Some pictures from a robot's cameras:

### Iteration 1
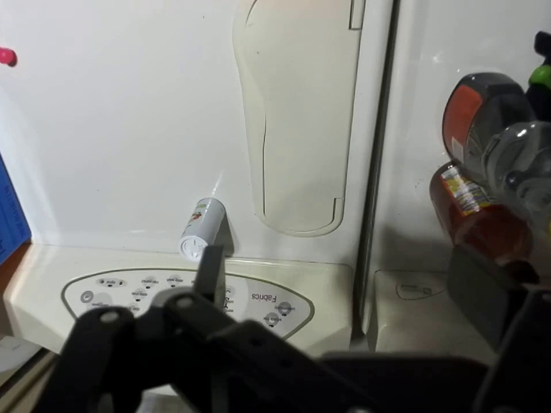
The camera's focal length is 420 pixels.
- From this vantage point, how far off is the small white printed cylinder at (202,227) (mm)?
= 511
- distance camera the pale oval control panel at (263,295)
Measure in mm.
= 572

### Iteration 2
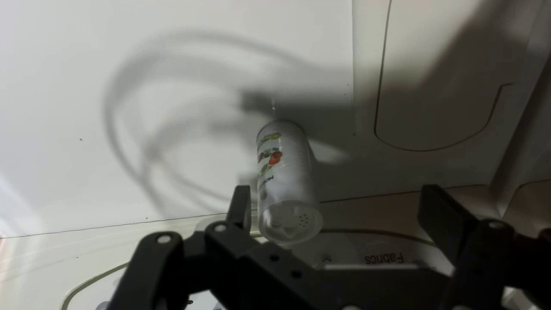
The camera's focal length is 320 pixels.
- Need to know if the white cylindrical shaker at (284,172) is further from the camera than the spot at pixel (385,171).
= No
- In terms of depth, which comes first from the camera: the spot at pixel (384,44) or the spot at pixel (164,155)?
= spot at pixel (384,44)
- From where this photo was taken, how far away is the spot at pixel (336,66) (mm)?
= 222

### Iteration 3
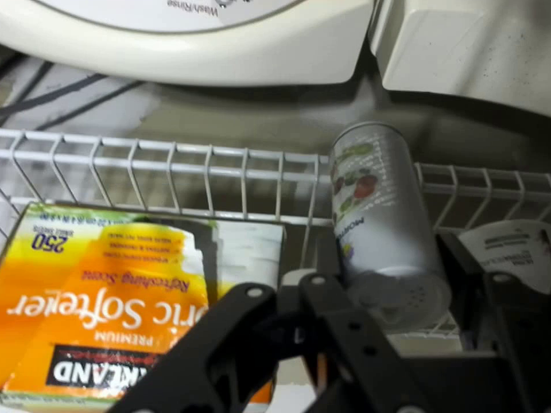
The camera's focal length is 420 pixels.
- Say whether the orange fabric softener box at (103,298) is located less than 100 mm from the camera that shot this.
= No
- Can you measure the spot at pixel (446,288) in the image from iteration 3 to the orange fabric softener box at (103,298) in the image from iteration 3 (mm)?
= 199
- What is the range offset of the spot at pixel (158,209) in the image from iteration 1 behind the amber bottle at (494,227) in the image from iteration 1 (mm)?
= 195
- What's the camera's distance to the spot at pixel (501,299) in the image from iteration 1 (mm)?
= 129
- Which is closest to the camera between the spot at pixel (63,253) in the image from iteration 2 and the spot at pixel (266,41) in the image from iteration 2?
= spot at pixel (266,41) in the image from iteration 2
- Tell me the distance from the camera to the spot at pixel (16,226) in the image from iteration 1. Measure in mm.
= 602
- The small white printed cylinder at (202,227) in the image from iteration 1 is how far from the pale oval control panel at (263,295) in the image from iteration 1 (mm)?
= 135
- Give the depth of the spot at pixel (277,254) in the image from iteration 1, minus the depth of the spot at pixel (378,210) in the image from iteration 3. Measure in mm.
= 441
